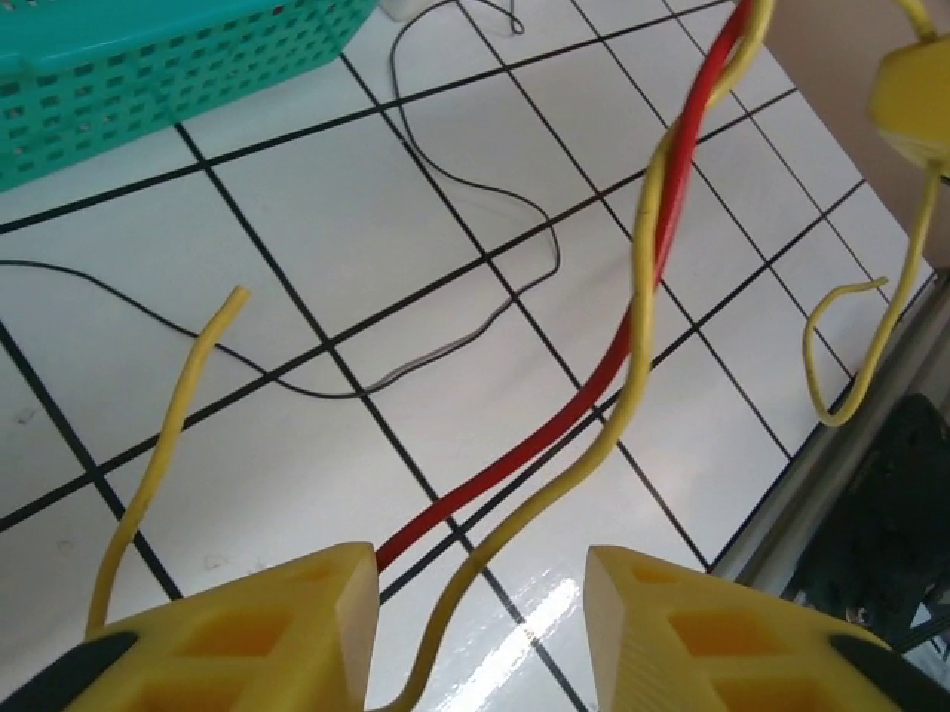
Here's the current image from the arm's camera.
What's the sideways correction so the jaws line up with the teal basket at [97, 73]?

Left 121 millimetres.

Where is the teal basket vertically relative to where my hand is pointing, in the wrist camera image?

Up 72 millimetres.

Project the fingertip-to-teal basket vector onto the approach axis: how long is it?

136 millimetres.

